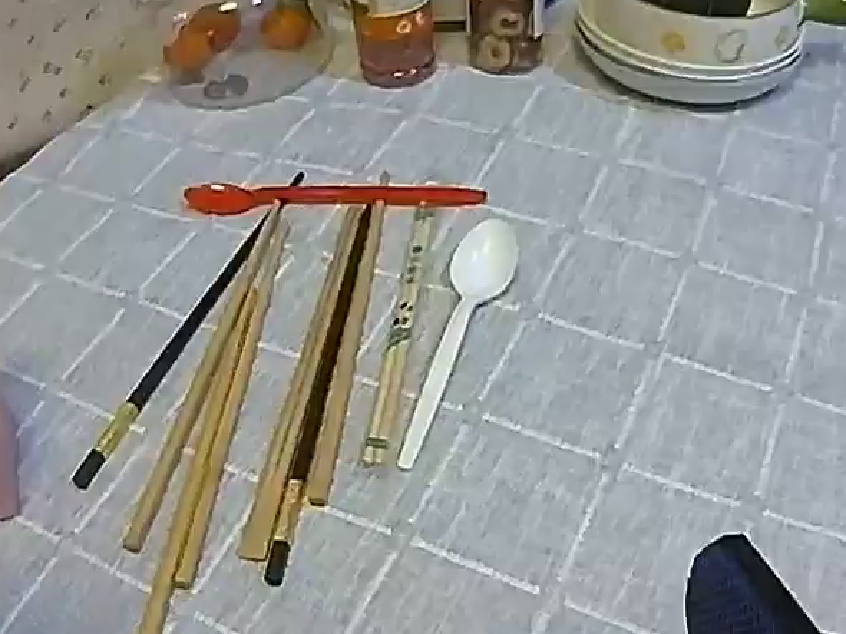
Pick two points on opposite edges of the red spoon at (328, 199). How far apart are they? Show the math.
Physical size ≈ 19.0 cm
Opposite edges: (184, 199), (485, 199)
Size in pixels = 485 - 184 = 301 px
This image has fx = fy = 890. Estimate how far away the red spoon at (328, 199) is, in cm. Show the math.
Distance from the camera = focal length * physical size / size in pixels = 890 * 19.0 / 301 = 56.2 cm
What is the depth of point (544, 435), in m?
0.402
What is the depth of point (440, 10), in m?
0.638
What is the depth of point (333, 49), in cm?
68.1
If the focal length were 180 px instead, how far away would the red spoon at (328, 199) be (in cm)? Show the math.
Distance from the camera = focal length * physical size / size in pixels = 180 * 19.0 / 301 = 11.4 cm
